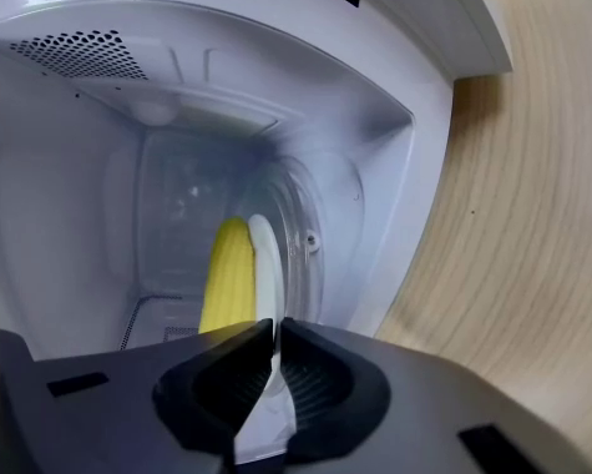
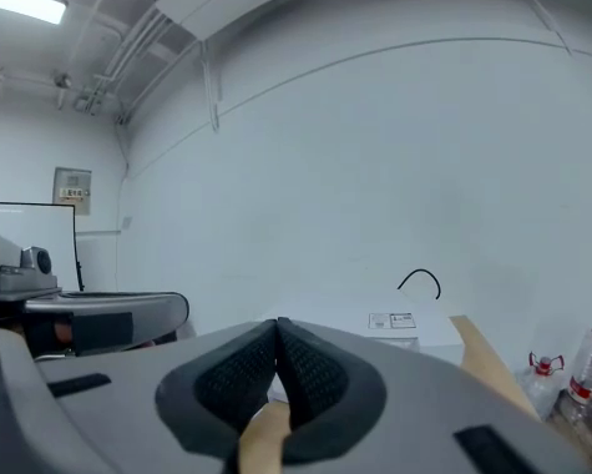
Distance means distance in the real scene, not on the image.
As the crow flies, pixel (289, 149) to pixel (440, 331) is thirty-seven inches.
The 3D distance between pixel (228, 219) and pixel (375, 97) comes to forty-one inches.
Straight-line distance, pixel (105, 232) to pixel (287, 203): ninety-one inches.
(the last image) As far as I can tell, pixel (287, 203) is thirty-seven inches from the camera.
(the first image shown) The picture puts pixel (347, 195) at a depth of four inches.
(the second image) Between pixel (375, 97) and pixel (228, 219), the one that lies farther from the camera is pixel (228, 219).
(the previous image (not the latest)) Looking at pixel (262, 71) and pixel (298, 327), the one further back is pixel (298, 327).
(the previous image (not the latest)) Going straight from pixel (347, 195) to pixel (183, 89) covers four inches.
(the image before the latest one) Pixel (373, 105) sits two inches from the camera.
